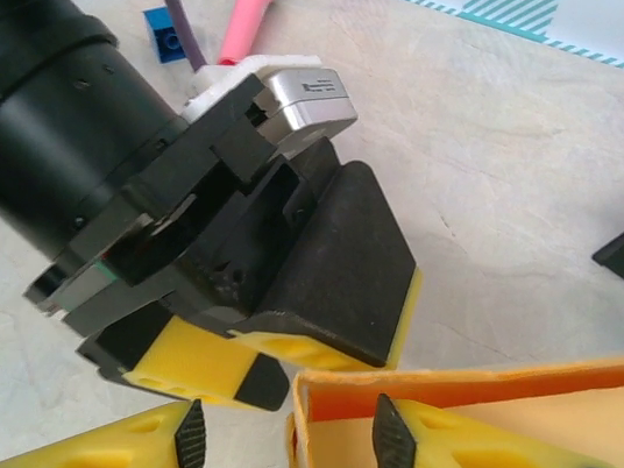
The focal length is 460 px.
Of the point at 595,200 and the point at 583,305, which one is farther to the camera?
the point at 595,200

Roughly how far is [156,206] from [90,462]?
0.147ft

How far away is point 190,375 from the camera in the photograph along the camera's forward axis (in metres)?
0.160

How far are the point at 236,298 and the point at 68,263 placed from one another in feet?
0.171

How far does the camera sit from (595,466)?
64mm

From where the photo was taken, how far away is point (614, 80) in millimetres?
401

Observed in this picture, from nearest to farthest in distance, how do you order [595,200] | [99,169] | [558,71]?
[99,169]
[595,200]
[558,71]

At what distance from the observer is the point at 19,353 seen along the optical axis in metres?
0.227

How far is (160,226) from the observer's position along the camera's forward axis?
0.102 m

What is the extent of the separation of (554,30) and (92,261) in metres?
0.497

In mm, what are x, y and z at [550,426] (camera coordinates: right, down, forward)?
(58, 47, 113)

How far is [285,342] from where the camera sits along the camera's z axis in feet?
0.355

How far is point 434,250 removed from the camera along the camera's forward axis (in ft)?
0.914

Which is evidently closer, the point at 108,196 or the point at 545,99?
the point at 108,196

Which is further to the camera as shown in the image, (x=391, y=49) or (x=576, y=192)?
(x=391, y=49)

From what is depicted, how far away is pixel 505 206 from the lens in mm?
304

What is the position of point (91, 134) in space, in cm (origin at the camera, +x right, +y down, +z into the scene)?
(-5.4, -2.4, 10.8)

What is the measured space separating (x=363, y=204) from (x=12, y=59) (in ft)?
0.302

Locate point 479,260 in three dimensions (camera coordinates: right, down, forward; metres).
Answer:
(0.098, 0.016, 0.275)

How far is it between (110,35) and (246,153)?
0.185ft

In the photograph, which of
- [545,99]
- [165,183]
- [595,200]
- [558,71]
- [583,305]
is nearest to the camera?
[165,183]

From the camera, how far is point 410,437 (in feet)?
0.234

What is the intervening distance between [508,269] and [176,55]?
0.330 meters
